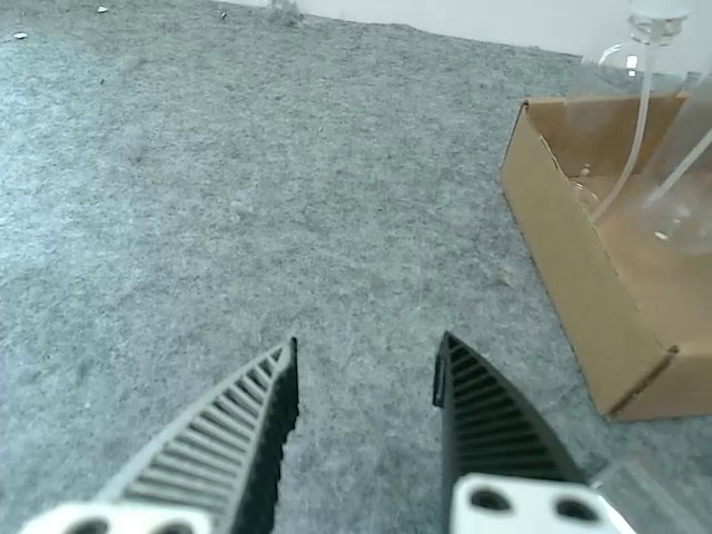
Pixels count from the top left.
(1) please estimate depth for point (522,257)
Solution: around 26.8 cm
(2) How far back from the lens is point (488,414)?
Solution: around 9.5 cm
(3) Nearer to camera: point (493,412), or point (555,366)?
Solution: point (493,412)
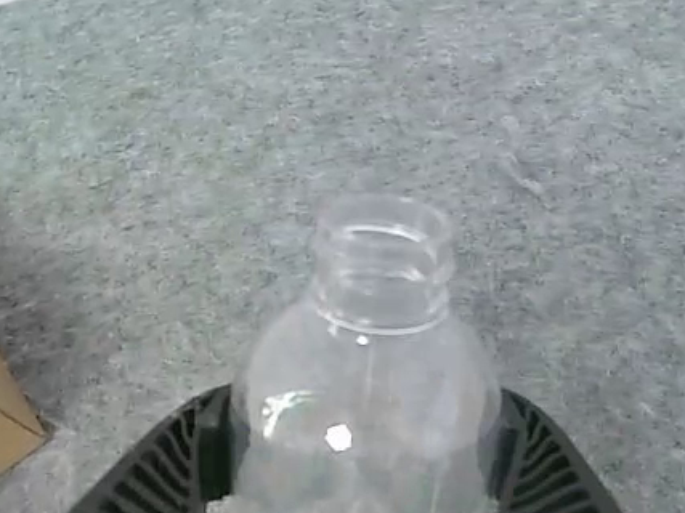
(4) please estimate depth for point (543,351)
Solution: around 25.1 cm
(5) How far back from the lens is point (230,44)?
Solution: around 34.4 cm
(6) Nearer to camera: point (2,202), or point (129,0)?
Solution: point (2,202)
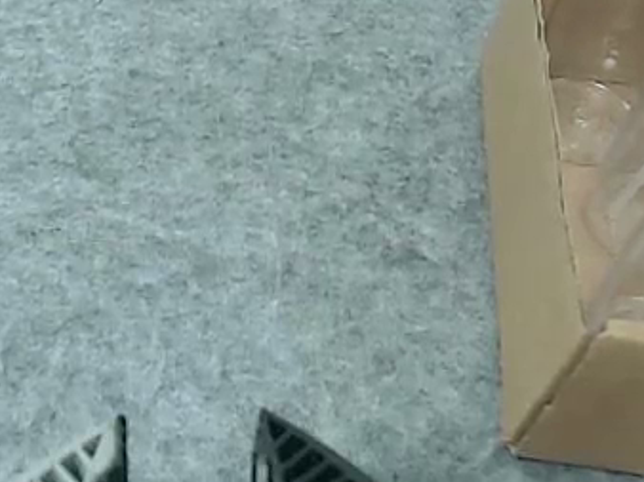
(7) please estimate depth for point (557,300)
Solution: around 20.0 cm
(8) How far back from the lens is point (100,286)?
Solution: around 22.0 cm
